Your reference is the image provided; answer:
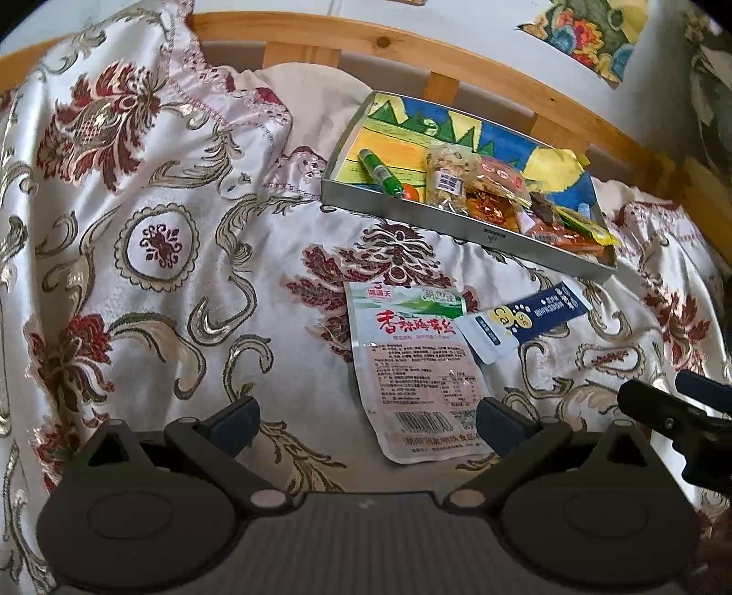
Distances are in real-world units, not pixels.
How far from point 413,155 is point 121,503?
17.70 inches

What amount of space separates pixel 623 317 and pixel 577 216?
14.2 centimetres

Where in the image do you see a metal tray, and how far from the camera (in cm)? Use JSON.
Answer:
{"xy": [457, 224], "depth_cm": 32.4}

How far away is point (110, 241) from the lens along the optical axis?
169 mm

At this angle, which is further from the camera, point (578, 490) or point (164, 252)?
point (164, 252)

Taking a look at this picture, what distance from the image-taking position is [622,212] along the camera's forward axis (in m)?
0.387

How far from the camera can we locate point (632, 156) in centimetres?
43.8

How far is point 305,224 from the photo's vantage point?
0.307 meters

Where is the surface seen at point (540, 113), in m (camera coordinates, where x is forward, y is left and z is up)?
(0.422, -0.280, 0.331)

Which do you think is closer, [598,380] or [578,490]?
[578,490]

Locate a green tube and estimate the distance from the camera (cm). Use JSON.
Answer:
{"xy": [379, 172], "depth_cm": 31.7}

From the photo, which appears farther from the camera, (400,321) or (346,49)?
(346,49)

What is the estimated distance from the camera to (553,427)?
0.085 m

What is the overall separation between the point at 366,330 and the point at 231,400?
99 mm

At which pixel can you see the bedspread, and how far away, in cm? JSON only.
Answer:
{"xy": [137, 274], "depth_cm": 17.1}

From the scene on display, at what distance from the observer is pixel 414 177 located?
1.253 feet

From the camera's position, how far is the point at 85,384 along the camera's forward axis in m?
0.118

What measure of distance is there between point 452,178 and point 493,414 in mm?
294

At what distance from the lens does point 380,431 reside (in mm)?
179

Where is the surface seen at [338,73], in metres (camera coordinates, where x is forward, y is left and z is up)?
(0.401, 0.043, 0.357)
